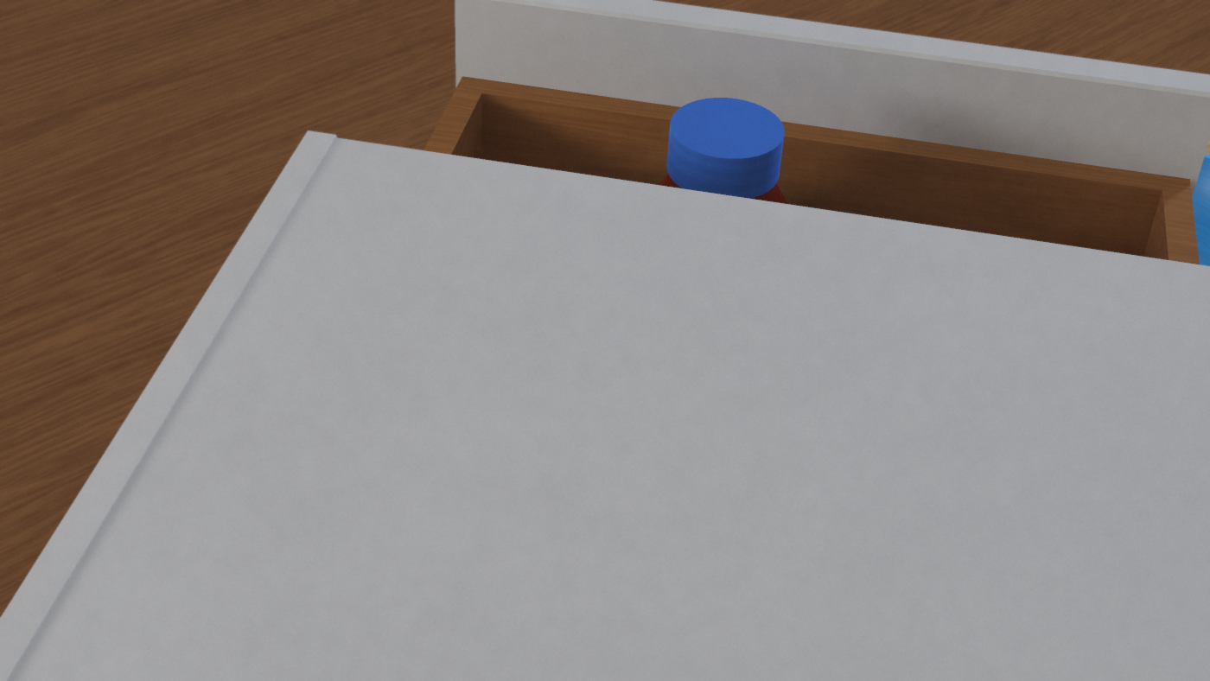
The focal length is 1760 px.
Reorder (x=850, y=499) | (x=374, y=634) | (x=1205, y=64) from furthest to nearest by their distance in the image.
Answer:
(x=1205, y=64), (x=850, y=499), (x=374, y=634)

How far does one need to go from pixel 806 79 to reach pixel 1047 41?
8.388 feet

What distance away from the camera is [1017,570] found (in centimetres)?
32.2

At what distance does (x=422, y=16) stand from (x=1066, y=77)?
8.202 ft

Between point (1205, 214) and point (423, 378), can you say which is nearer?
point (423, 378)

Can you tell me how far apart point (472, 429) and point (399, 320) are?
0.04m

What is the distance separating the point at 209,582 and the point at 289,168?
0.432ft

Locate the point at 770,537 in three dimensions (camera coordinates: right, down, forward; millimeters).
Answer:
(31, 36, 326)

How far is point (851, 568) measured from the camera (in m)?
0.32

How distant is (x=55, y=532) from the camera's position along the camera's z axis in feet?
1.04

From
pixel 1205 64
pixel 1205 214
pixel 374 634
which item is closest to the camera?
pixel 374 634

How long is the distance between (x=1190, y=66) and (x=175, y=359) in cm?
277.1

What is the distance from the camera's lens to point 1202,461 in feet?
1.14

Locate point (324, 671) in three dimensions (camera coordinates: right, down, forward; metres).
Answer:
(-0.047, 0.056, 0.297)

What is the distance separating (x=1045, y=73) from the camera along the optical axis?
0.48 meters

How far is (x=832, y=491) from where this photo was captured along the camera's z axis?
1.104 ft

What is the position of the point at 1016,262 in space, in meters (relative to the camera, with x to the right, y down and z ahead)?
(0.093, -0.018, 0.398)

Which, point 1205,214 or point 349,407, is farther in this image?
point 1205,214

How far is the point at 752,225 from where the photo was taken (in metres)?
0.41

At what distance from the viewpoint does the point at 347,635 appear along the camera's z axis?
30.3 cm

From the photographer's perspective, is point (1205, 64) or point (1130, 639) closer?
point (1130, 639)

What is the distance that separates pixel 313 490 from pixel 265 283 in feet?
0.22

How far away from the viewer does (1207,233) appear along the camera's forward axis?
0.93 metres
